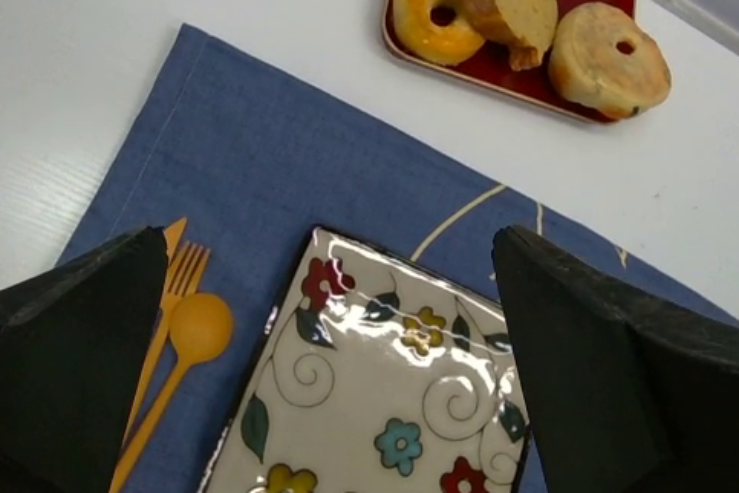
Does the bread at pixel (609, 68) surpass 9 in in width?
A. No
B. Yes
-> A. No
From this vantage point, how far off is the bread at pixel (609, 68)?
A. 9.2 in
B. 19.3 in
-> B. 19.3 in
